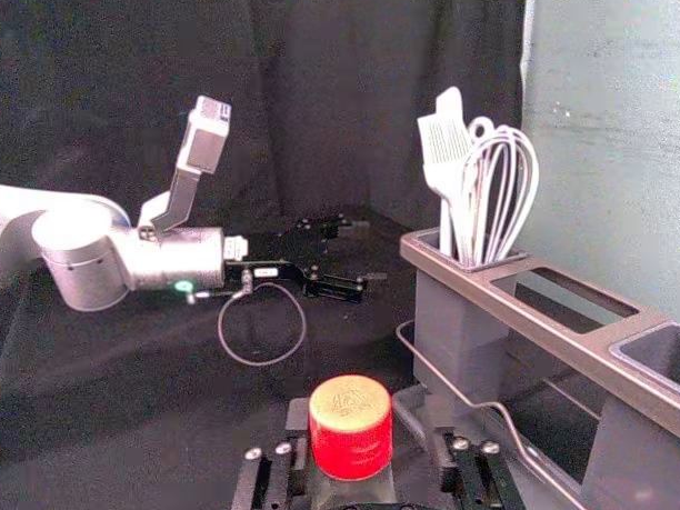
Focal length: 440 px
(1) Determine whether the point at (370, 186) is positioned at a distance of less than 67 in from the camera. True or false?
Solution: true
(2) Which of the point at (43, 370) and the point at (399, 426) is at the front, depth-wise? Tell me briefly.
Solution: The point at (399, 426), by the look of it.
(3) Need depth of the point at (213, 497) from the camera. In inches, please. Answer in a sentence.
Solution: It's 12.2 in away.
